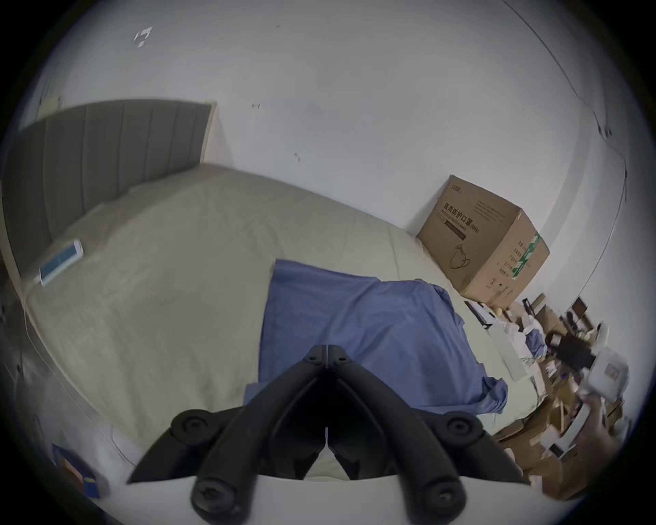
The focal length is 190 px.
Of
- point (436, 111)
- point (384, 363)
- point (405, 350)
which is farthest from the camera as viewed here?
point (436, 111)

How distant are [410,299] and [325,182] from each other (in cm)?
84.1

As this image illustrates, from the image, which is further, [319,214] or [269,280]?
[319,214]

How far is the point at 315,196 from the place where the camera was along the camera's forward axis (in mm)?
1033

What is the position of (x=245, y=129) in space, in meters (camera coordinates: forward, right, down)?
(0.873, -0.475, -0.767)

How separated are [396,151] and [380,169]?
0.496ft

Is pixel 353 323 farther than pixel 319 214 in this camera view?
No

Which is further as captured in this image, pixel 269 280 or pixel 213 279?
pixel 269 280

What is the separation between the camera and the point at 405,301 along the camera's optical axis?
518 millimetres

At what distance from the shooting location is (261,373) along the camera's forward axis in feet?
0.810

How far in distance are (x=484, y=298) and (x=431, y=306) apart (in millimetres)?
564

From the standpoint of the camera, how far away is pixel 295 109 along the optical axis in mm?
832

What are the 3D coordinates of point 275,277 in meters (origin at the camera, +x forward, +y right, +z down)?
(0.418, -0.117, 0.031)

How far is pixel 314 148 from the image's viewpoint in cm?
96.8

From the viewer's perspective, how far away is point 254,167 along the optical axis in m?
1.011

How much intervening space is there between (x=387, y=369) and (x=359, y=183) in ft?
3.356

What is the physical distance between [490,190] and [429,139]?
659 mm

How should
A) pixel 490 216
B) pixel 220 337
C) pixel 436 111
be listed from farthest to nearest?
pixel 436 111, pixel 490 216, pixel 220 337

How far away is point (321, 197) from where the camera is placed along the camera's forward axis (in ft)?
3.460

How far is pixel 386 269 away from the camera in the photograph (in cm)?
65.6

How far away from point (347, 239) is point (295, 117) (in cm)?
76.2

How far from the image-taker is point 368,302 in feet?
1.510

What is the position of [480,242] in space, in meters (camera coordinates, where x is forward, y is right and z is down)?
(0.728, 0.713, -0.098)
